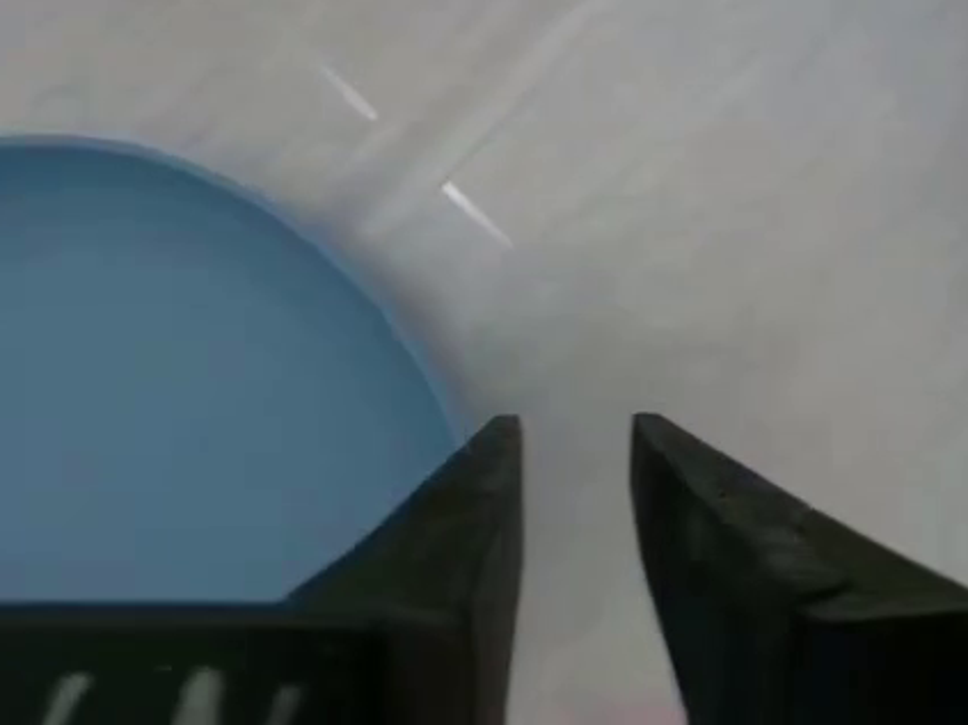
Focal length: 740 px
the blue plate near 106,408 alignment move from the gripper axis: left by 11 cm, down by 3 cm
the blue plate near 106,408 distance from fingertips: 13 cm
